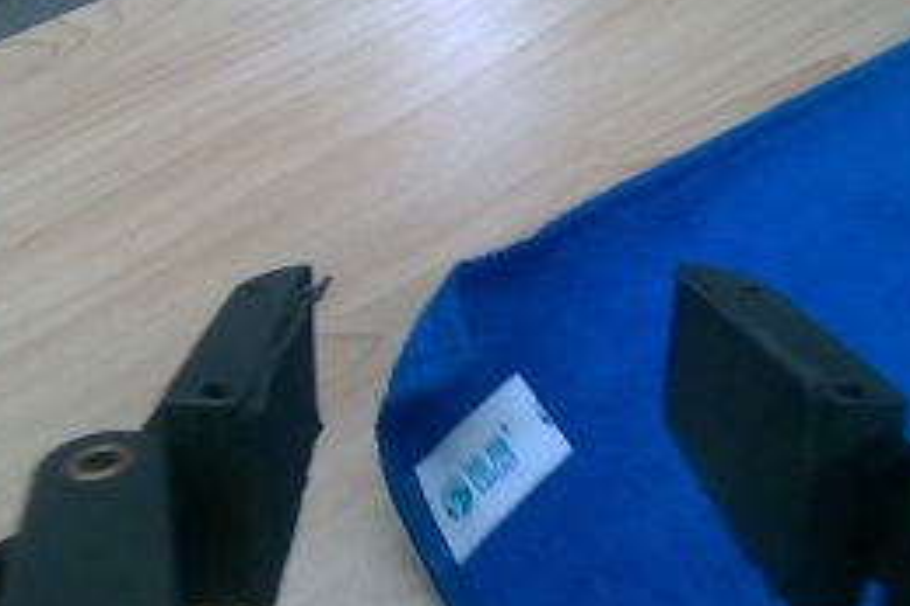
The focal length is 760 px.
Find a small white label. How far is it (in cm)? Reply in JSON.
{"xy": [495, 467], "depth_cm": 15.6}
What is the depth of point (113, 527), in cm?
6.0
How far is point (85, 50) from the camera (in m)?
0.265
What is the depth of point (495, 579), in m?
0.149
